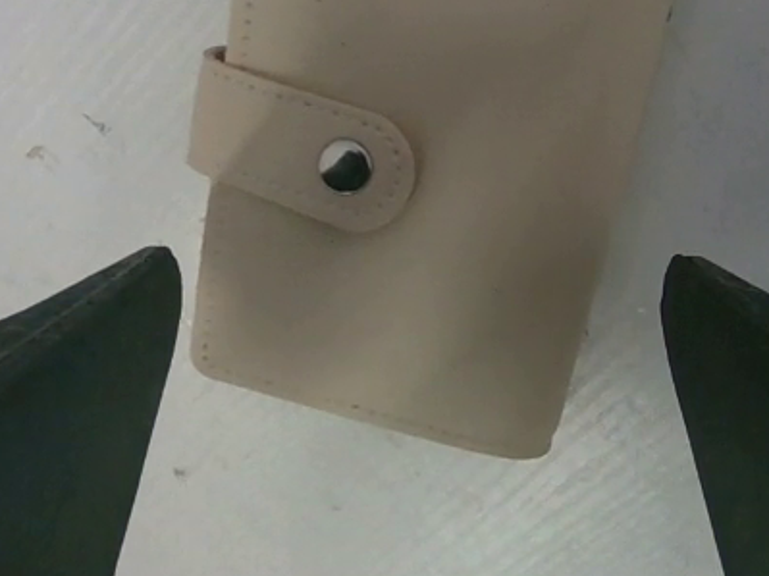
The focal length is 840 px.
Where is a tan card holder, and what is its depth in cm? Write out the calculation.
Location: (426, 79)
Endpoints: (200, 93), (622, 190)
Size in pixels = √((622 − 200)² + (190 − 93)²) = 433 px
Actual size ≈ 7.6 cm
Distance from the camera = focal length × actual size ÷ size in pixels = 840 × 7.6 ÷ 433 = 14.7 cm
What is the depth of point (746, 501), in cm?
11.0
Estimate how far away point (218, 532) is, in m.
0.192
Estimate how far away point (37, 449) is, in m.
0.095
